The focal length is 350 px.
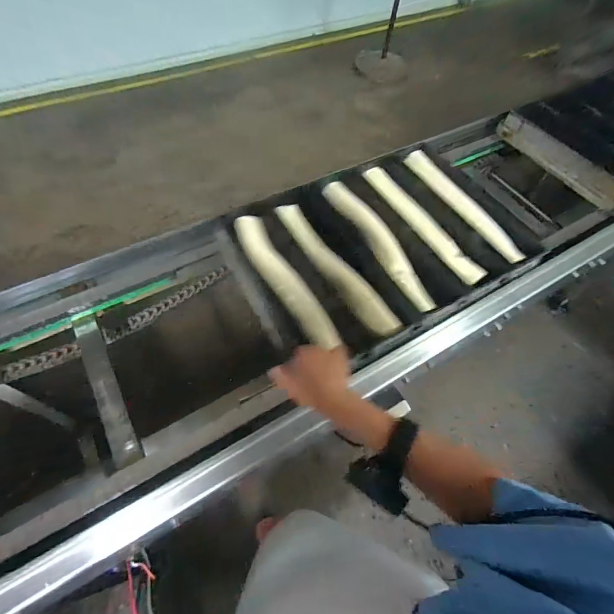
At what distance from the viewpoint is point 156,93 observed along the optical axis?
222.0 cm

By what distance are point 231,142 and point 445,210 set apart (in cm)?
215.6

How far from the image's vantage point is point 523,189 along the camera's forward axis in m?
1.076

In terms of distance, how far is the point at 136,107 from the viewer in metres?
2.240

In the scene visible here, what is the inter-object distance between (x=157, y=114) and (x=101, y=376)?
2255 millimetres

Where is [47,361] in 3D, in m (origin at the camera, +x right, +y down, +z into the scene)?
(-0.527, 0.110, 0.718)

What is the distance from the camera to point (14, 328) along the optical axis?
710 mm

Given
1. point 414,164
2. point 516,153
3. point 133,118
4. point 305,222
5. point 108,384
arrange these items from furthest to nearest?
1. point 133,118
2. point 516,153
3. point 414,164
4. point 305,222
5. point 108,384

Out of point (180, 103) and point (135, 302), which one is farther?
point (180, 103)

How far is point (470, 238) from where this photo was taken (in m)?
0.749

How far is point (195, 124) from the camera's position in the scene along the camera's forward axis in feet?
7.811

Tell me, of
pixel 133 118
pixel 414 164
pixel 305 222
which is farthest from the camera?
pixel 133 118

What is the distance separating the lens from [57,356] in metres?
0.727

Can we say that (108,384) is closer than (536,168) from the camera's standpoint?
Yes

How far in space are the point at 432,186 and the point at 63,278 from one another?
0.827 metres

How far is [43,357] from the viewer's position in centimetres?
71.8

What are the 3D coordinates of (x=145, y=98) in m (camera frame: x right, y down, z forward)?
(-1.011, -1.311, 2.221)

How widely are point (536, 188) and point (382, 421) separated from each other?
0.999 metres

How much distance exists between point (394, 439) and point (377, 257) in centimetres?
40.0

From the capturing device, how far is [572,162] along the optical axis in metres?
0.903

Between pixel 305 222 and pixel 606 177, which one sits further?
pixel 606 177

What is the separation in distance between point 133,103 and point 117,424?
7.606 feet

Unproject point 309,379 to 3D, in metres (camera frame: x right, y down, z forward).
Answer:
(0.003, 0.092, 0.450)
